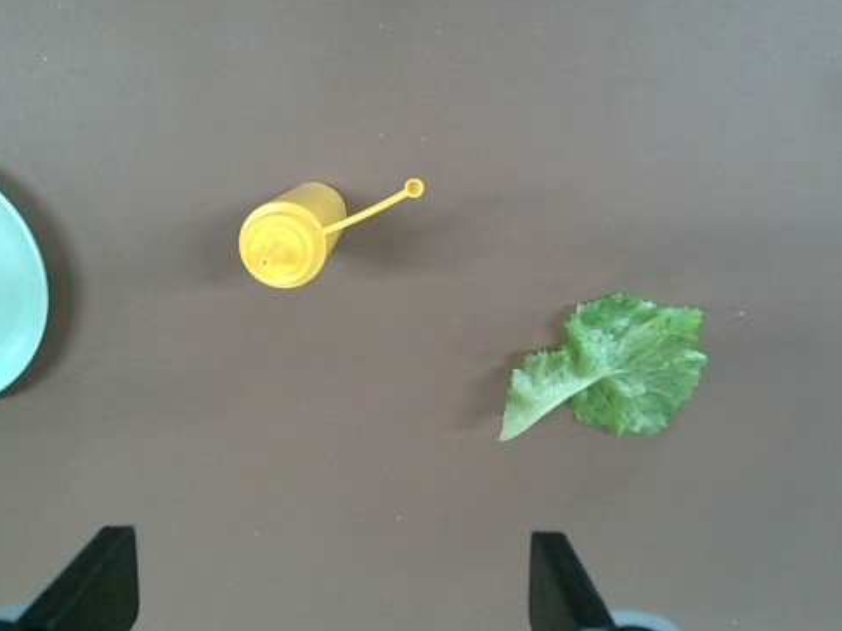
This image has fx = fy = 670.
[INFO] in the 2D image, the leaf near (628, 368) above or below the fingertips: above
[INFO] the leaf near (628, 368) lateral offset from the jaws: 197mm to the right
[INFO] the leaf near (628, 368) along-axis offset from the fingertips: 333mm
